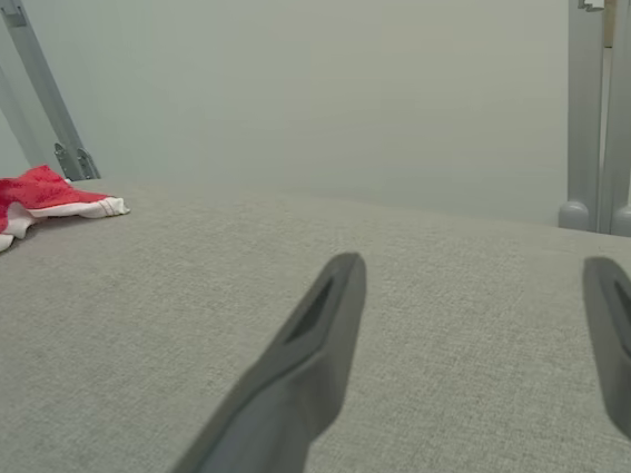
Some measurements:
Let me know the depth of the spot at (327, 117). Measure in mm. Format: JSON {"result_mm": 815}
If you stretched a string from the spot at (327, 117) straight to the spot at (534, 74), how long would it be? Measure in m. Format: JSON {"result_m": 0.316}
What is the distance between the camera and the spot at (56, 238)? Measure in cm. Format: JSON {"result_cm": 51.0}
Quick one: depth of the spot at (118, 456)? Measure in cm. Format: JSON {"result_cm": 27.2}
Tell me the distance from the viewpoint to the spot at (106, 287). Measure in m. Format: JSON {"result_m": 0.412}
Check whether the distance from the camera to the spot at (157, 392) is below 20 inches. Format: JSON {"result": true}
